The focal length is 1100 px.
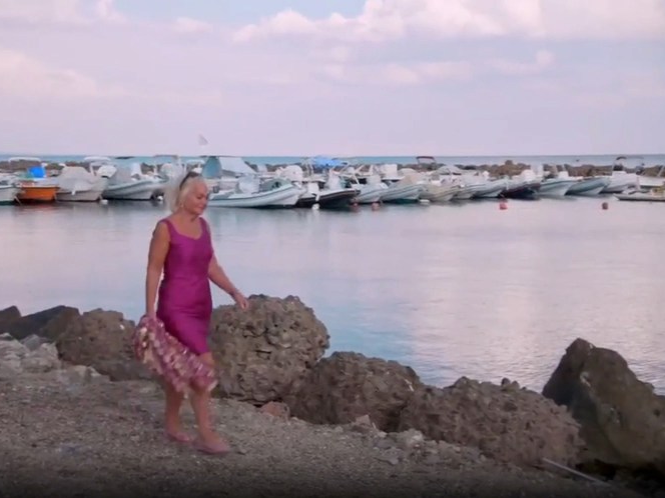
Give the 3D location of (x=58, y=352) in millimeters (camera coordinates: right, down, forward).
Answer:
(-2053, 777, 8235)

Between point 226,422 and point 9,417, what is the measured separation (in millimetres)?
1179

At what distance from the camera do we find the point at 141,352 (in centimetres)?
505

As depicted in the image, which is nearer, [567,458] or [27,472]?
[27,472]

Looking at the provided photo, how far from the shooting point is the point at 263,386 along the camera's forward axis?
7.44 m

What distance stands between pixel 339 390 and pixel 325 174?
4163 centimetres

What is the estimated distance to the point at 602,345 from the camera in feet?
41.1

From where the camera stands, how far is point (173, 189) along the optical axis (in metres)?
5.10

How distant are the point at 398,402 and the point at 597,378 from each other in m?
1.27

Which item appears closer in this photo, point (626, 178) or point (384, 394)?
point (384, 394)

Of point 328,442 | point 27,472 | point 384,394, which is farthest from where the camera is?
point 384,394

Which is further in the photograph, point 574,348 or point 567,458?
point 574,348

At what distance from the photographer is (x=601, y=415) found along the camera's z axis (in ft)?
22.1

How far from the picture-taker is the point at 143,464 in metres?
5.03

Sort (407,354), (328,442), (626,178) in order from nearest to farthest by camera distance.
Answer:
1. (328,442)
2. (407,354)
3. (626,178)

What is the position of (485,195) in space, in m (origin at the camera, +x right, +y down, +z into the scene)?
(7.14, -2.50, 51.65)

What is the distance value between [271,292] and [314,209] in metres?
22.8

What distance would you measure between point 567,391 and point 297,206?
31162 millimetres

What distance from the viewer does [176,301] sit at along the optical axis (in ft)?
16.5

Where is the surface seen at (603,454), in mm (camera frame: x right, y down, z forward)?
(1608, 1222, 6573)

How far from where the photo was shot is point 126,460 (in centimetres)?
508

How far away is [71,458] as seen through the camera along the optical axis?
5068 millimetres

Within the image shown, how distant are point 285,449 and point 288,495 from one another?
815 mm
